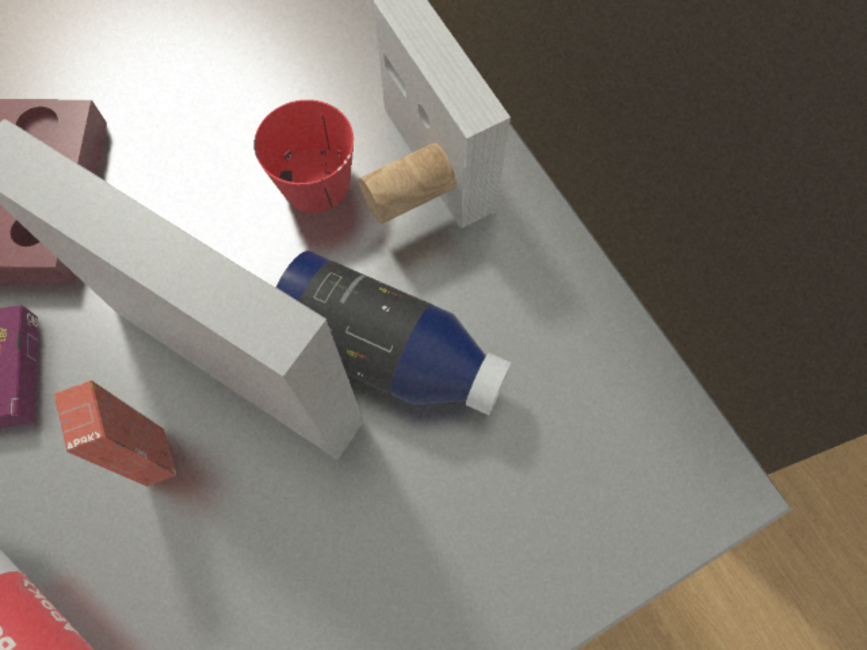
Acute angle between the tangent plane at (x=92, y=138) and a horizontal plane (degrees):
90
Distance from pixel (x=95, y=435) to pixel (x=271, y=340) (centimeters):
10.6
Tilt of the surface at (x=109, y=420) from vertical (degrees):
0
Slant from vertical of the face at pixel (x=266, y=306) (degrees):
90
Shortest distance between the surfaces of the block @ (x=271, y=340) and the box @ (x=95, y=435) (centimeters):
3.8
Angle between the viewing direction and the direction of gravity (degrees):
21
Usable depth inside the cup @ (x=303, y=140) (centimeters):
3.9
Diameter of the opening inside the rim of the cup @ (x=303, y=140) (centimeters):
5.5
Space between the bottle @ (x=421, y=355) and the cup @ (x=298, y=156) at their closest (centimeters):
3.7
